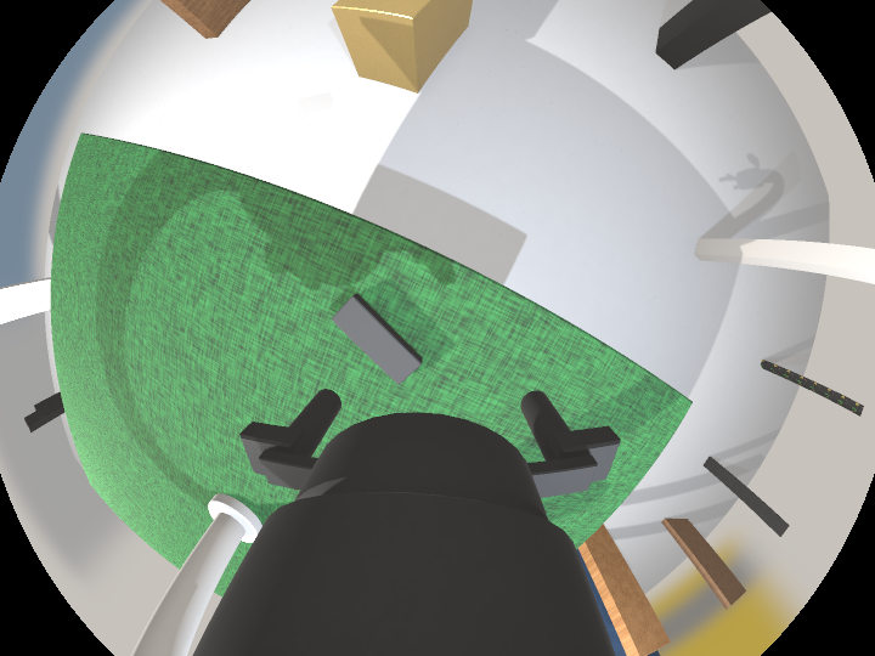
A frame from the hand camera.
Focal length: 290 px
<question>Determine the left-right offset of the block from the fingertips.</question>
<answer>Left by 0.044 m</answer>
<question>Give the end-effector-frame move to the surface at <367, 338>, all three parts.</question>
<answer>Left by 0.052 m, up by 0.006 m, forward by 0.092 m</answer>
<question>How far does the hand need to go straight ahead to be even with the surface at <446, 396>?</question>
<answer>Approximately 0.110 m</answer>
<question>What is the depth gap between the gripper fingertips and the block, along the approach direction only?</question>
<answer>Approximately 0.092 m</answer>
<question>distance camera the surface at <574, 386></question>
<answer>Approximately 0.250 m</answer>
<question>The surface at <574, 386> sits on which side of the fingers, left or right?</question>
<answer>Right</answer>
<question>For alignment with the surface at <446, 396>, what lateral step should the arm take?</question>
<answer>Right by 0.010 m</answer>
